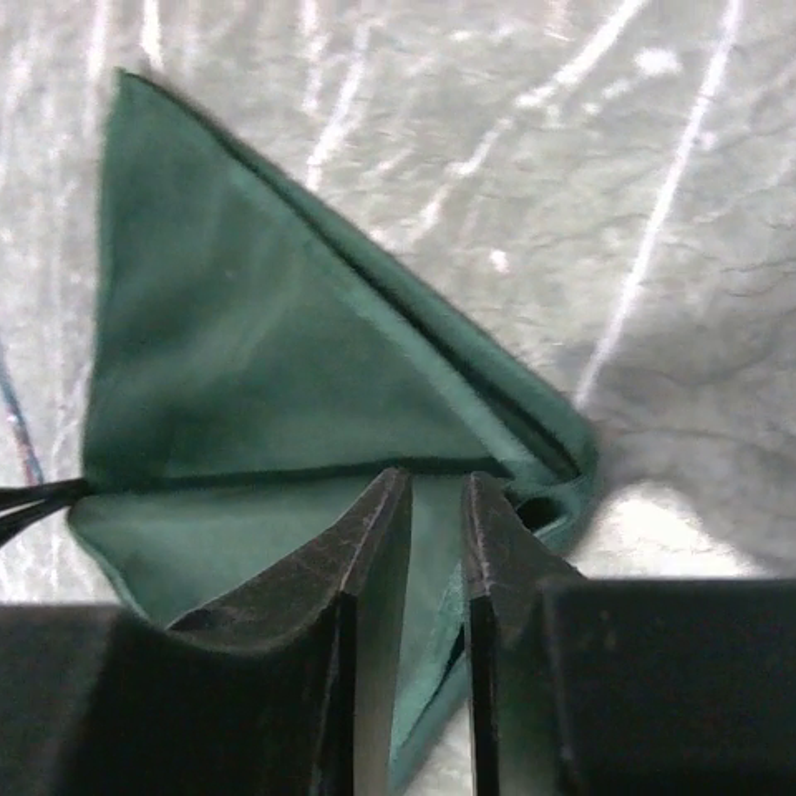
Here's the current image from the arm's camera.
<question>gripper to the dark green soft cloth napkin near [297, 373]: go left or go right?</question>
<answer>left</answer>
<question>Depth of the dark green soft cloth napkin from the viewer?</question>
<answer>roughly 22.6 cm</answer>
